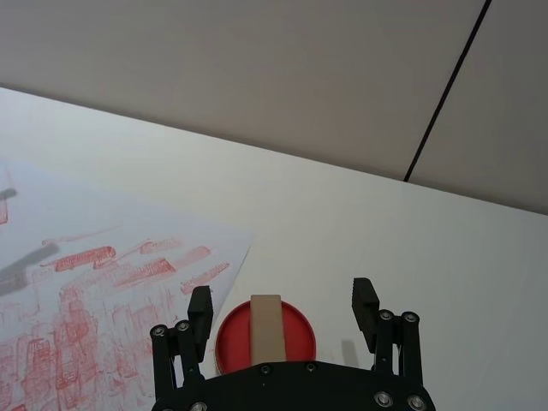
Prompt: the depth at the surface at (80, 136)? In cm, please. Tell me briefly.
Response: 37.4 centimetres or so.

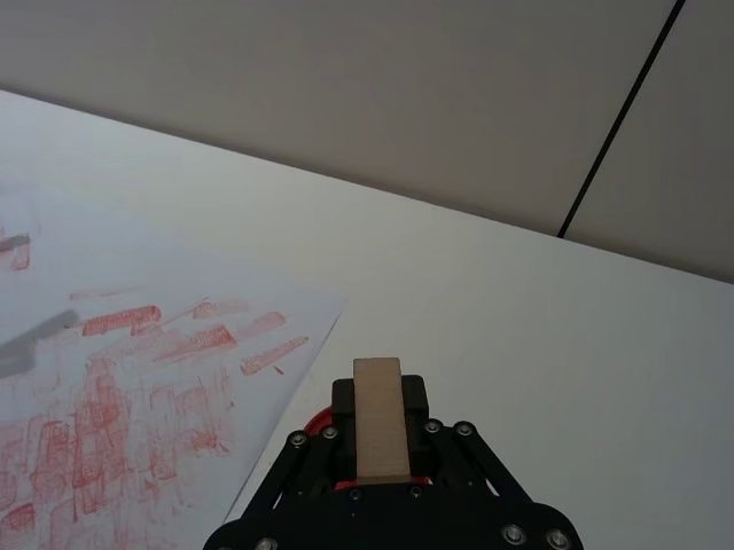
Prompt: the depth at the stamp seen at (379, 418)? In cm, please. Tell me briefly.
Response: 15.4 centimetres or so.

